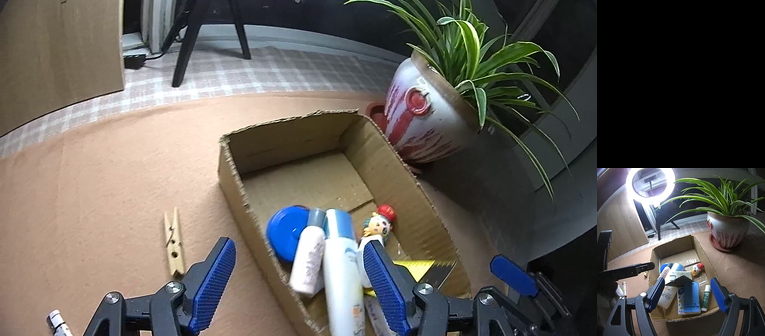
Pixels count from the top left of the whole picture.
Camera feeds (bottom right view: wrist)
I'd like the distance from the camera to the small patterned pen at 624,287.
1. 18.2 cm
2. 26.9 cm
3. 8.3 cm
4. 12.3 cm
2
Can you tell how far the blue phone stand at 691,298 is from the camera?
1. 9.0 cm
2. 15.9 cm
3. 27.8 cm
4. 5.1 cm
2
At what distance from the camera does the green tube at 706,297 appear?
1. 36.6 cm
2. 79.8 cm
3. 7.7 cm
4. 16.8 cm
4
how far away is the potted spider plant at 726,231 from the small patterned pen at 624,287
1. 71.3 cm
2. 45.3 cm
2
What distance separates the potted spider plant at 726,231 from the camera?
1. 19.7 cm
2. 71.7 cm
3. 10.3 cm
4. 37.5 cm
1
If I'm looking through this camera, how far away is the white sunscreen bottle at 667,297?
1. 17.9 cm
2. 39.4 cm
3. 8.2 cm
1
